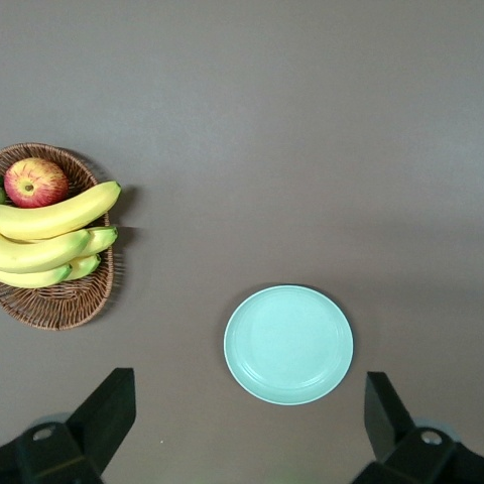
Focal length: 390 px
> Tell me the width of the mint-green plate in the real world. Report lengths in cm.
It measures about 19.9 cm.
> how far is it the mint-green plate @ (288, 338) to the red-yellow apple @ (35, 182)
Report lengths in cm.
approx 42.8 cm
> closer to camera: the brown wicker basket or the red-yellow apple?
The red-yellow apple is nearer.
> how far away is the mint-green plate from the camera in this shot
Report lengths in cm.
Maybe 62.0 cm.
